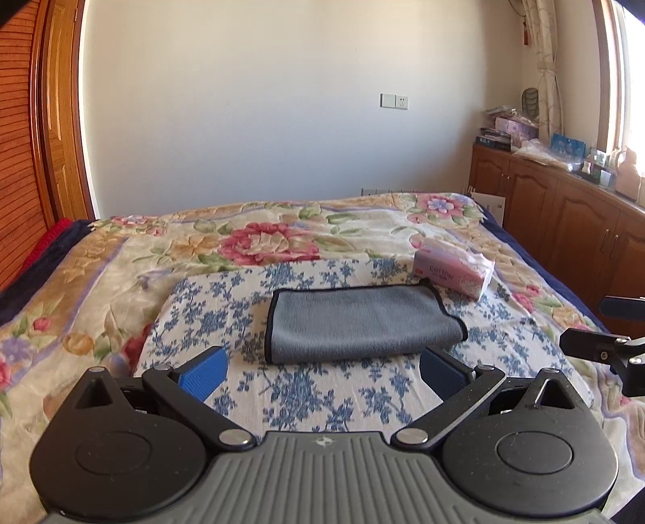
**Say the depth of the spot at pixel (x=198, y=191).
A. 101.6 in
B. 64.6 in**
B

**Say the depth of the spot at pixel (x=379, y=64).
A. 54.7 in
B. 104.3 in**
A

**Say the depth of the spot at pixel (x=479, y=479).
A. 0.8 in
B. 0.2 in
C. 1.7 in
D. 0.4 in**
C

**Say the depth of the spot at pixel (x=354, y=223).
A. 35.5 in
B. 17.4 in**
A

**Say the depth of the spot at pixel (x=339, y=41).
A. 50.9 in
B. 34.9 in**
A

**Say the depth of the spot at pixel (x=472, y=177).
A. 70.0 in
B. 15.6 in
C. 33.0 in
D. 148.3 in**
A

